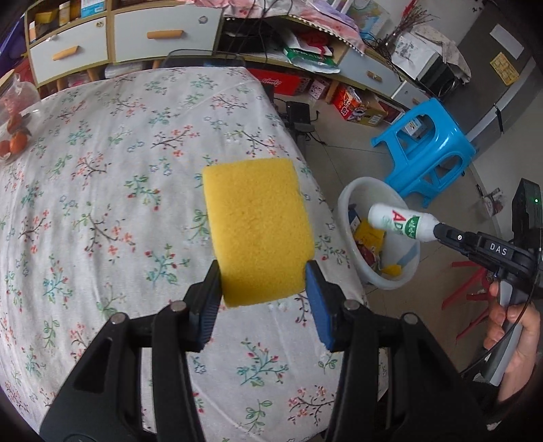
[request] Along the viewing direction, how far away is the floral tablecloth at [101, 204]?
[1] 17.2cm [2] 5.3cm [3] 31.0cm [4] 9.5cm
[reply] 1
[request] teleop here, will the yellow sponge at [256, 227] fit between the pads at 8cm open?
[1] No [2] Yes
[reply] 2
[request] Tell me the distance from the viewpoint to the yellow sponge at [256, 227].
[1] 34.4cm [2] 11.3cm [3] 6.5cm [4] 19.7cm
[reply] 2
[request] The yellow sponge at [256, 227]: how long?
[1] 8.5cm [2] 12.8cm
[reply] 1
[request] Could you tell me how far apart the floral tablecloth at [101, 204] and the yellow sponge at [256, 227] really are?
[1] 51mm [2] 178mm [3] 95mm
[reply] 2
